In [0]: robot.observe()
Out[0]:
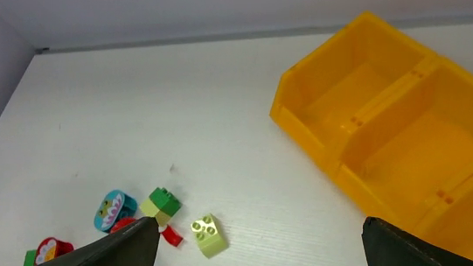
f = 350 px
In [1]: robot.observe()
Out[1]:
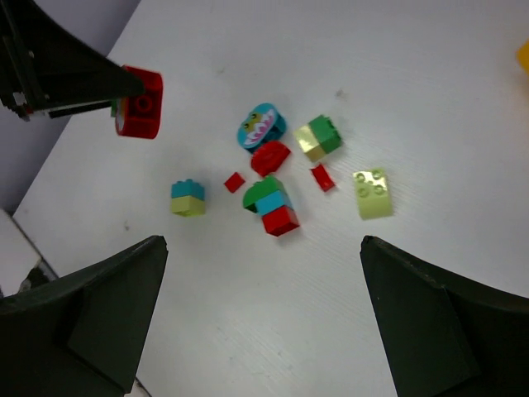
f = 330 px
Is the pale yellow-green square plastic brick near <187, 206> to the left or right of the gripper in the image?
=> Left
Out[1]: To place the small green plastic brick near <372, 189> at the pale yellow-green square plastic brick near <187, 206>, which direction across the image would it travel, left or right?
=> Left
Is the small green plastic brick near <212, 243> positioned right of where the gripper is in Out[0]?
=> No
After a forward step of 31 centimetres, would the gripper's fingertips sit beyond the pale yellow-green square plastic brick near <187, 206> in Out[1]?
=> Yes
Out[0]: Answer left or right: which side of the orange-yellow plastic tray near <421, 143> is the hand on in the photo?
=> Left
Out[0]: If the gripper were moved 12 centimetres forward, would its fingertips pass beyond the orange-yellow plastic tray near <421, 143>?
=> No
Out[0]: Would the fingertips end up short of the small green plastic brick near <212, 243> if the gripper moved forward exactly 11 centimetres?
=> Yes
